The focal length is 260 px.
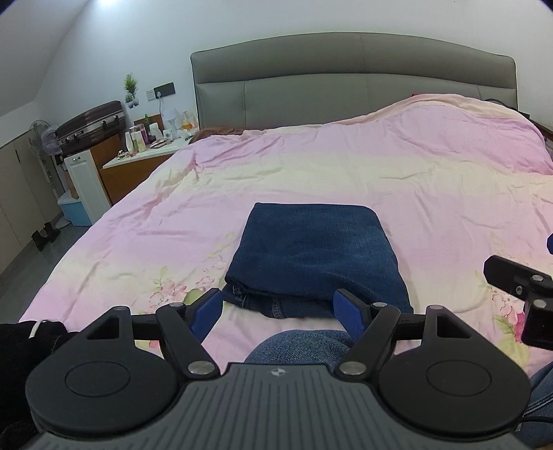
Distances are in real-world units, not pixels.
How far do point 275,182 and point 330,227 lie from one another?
30.1 centimetres

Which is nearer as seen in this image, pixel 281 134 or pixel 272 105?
pixel 281 134

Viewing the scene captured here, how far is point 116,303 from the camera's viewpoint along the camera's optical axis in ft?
1.34

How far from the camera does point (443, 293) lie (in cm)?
35.3

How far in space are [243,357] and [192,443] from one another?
1.043 feet

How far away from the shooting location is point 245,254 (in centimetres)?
42.9

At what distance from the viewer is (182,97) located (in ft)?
5.01

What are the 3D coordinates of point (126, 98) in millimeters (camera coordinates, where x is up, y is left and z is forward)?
(1051, 1205, 1598)

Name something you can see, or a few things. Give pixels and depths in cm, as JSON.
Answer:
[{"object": "pink bed cover", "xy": [380, 173], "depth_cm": 69.4}, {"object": "grey headboard", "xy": [353, 76], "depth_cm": 111.0}, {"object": "bedside table", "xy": [145, 166], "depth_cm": 141.0}, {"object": "dark blue denim pants", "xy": [315, 256], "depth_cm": 41.7}, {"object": "denim-clad knee", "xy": [297, 346], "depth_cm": 20.4}, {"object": "suitcase", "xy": [93, 125], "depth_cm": 138.9}]

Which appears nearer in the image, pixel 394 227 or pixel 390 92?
pixel 394 227

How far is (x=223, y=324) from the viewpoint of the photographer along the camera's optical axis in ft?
1.22

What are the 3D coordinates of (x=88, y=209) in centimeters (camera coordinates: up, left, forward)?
(18.2, 160.2, 174.8)

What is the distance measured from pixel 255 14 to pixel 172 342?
1679 mm

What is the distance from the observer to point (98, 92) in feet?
5.21

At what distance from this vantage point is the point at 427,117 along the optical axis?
874 millimetres

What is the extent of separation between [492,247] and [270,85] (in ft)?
4.08

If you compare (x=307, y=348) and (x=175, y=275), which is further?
(x=175, y=275)

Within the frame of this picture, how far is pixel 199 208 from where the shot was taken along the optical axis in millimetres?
659
